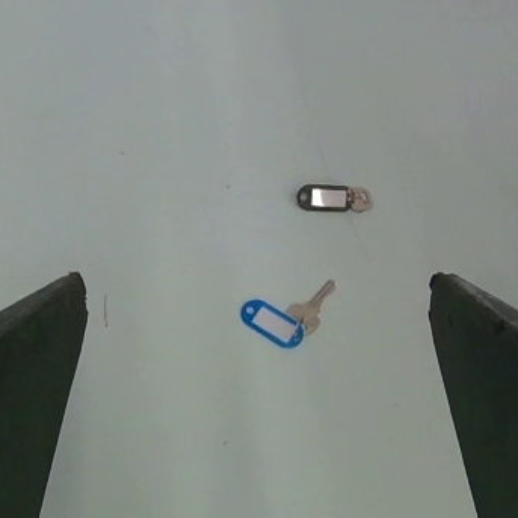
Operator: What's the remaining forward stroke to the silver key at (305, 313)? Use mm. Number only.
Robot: 141
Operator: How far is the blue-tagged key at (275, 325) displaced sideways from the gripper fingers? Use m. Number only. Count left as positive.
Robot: -0.012
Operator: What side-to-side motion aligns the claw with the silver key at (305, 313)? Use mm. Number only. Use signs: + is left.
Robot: -34
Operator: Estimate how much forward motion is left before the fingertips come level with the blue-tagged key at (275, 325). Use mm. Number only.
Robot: 129
